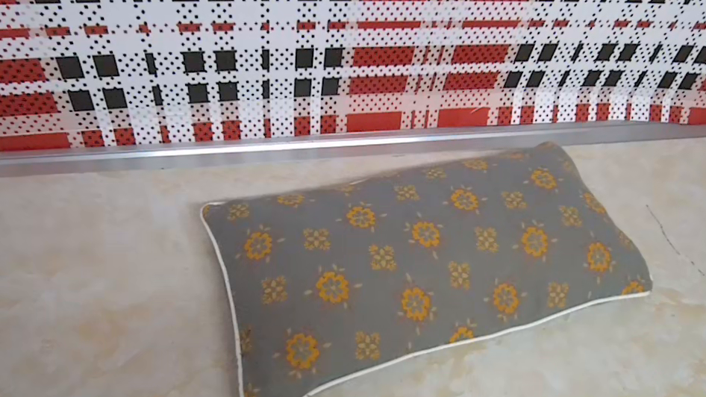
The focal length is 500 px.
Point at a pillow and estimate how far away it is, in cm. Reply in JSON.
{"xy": [390, 267], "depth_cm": 37.7}
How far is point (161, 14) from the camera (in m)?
0.447
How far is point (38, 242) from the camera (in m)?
0.422
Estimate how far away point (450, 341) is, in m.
0.390
